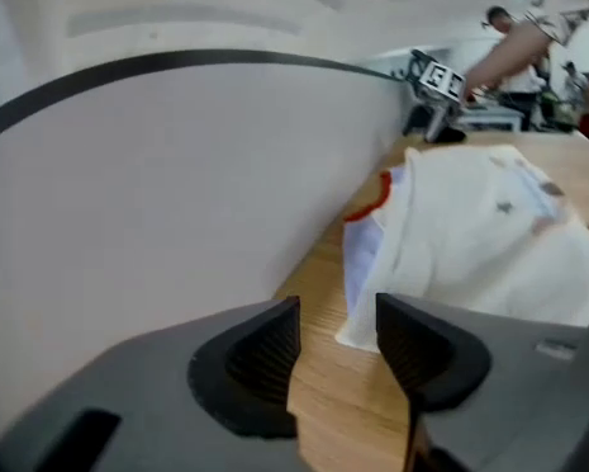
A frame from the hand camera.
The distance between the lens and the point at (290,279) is 0.236 meters.
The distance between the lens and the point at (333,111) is 0.244 meters.
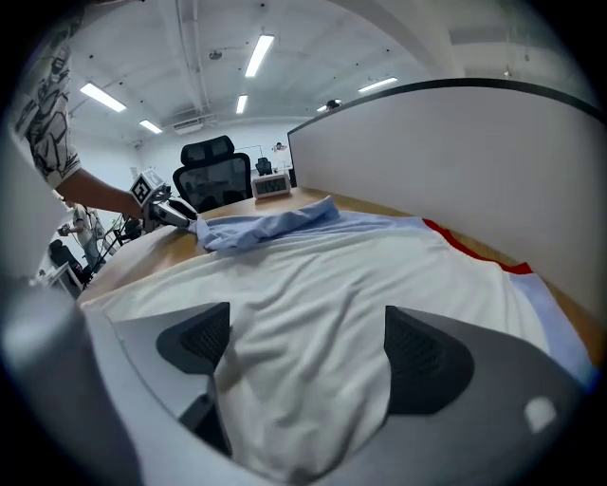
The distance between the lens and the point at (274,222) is 0.221 meters.
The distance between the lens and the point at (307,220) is 0.246 meters.
